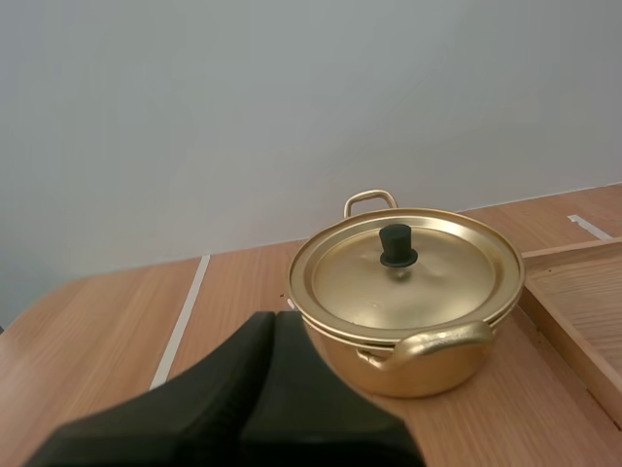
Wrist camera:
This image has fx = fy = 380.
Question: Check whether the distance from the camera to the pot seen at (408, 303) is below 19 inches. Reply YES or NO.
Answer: YES

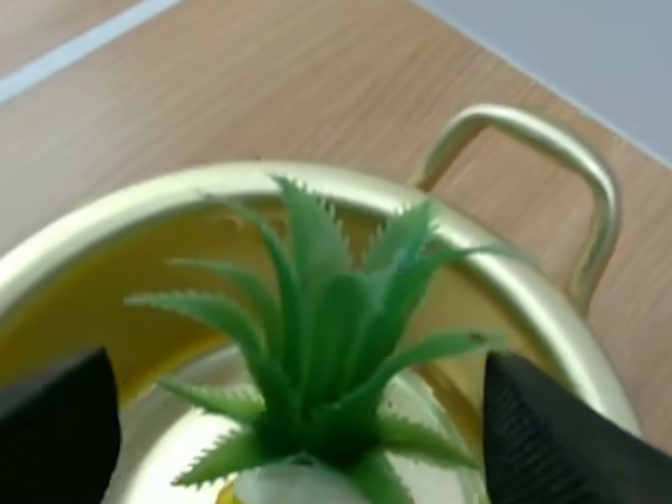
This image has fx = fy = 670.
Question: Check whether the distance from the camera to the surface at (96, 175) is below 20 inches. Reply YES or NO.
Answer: YES

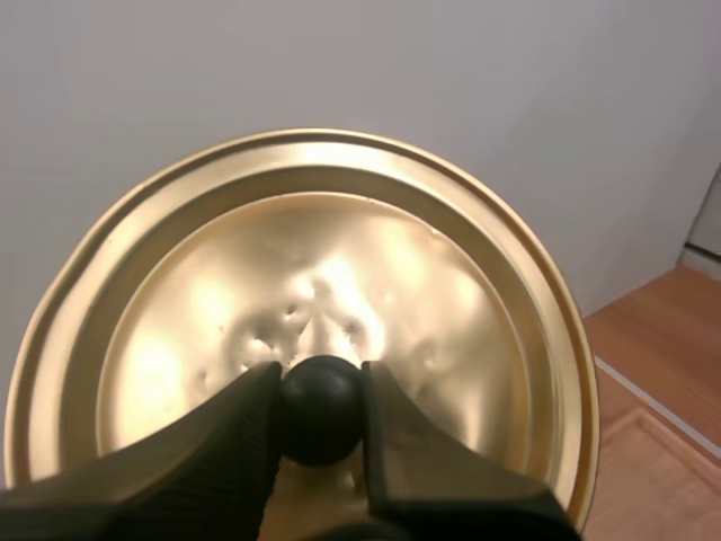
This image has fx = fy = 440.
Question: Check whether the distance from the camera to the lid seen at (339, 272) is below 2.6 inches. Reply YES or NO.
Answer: NO

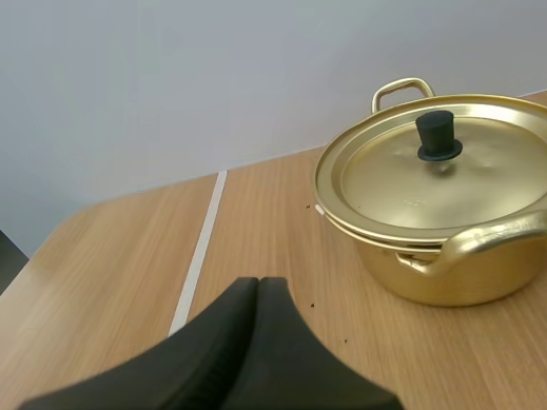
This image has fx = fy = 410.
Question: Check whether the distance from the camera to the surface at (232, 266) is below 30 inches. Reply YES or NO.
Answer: YES

